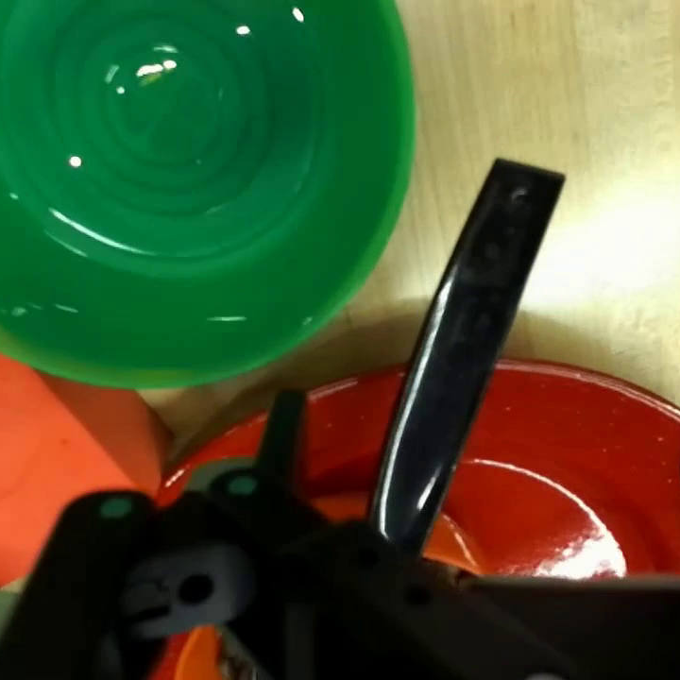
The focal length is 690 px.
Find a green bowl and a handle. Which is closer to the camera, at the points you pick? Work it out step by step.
Green bowl: at (119, 163), depth ~ 18.7 cm
Handle: at (475, 300), depth ~ 15.2 cm
Comparison: 15.2 < 18.7
Answer: handle
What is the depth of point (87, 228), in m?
0.190
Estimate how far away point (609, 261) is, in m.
0.223
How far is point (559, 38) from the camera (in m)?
0.195
